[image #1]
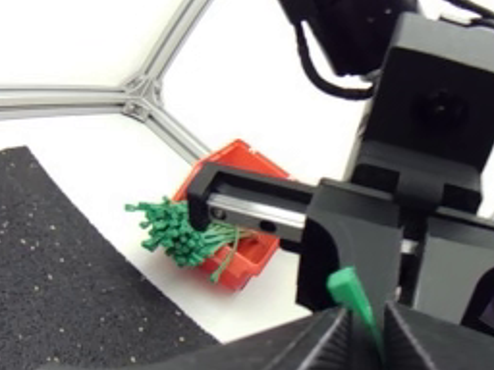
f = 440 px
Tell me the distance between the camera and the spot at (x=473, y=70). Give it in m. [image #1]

0.145

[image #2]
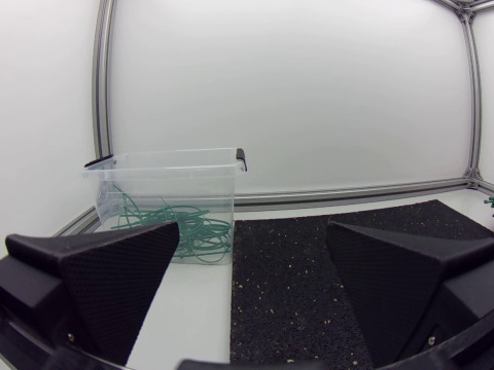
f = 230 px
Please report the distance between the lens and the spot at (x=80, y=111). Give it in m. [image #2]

0.465

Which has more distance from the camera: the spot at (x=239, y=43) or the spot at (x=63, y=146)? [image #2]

spot at (x=239, y=43)

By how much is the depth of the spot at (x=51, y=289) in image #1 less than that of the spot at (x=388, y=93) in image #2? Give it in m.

0.184

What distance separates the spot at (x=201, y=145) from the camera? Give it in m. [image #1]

0.864

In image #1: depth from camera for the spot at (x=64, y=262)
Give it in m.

0.433

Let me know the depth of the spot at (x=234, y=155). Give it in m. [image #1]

0.718

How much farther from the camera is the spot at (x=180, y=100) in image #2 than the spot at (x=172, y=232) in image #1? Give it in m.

0.115

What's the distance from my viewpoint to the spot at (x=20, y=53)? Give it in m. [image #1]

0.589

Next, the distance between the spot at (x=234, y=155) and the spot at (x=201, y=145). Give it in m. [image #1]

0.165

